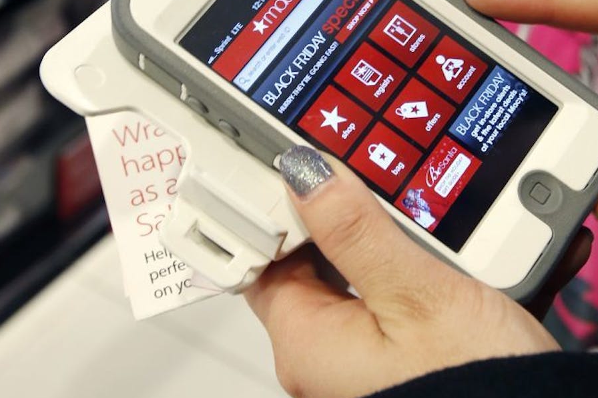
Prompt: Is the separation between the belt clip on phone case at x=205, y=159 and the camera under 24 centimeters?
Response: No

